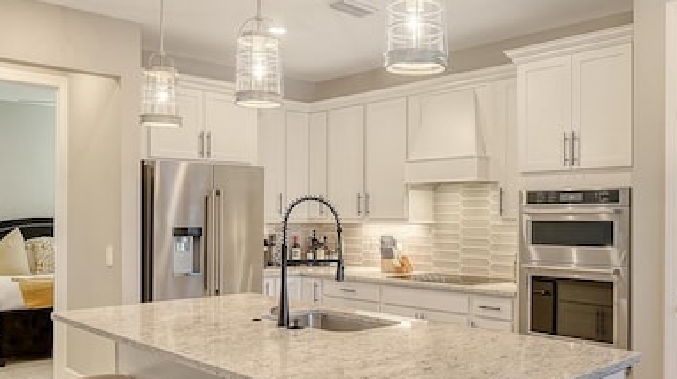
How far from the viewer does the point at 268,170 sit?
19.1 ft

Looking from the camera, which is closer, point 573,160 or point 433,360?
point 433,360

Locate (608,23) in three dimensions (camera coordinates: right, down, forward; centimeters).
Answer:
(175, -108, 400)

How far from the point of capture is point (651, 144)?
3079mm

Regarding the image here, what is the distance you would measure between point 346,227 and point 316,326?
319cm

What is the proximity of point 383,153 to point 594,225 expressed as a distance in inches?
88.8

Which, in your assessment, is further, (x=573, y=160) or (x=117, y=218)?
(x=117, y=218)

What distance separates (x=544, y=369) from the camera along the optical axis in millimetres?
1777

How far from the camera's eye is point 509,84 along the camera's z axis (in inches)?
172

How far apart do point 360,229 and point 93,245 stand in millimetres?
2272

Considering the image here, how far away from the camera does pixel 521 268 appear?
12.5 feet

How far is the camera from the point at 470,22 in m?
4.32

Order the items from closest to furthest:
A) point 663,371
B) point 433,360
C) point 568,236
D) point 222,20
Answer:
point 433,360 → point 663,371 → point 568,236 → point 222,20

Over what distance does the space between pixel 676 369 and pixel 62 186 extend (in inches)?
169

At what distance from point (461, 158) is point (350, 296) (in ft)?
4.76

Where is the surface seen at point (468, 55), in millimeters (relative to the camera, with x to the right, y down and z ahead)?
(1030, -1053, 4990)

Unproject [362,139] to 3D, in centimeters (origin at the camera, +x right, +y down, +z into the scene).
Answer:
(22, -43, 557)

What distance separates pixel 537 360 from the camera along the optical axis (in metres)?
1.89

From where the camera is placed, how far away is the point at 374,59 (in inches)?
213

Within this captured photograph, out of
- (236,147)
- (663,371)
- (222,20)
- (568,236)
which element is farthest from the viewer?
(236,147)

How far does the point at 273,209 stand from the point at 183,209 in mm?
1234

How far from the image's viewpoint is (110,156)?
4.68 metres
